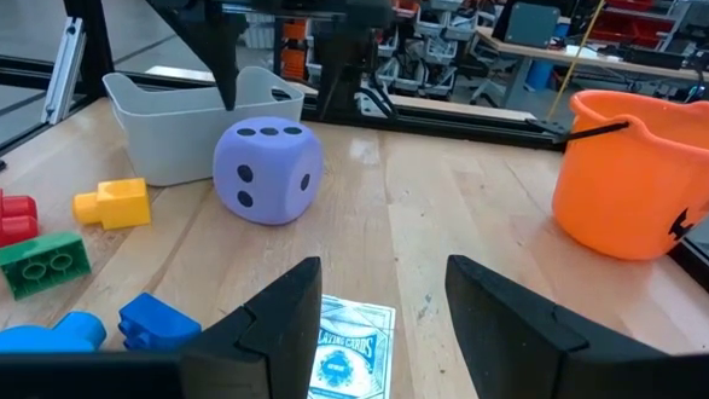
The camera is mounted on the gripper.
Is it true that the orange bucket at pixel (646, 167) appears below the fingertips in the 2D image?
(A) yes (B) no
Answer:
(B)
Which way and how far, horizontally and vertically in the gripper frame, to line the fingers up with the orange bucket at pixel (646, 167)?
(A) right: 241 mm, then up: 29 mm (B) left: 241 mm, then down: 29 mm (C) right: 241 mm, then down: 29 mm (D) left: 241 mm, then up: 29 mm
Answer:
(C)
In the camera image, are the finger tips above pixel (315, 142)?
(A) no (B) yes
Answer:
(A)
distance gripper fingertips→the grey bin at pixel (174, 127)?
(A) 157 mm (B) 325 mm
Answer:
(B)
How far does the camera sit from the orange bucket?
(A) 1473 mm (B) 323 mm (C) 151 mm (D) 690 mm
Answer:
(B)
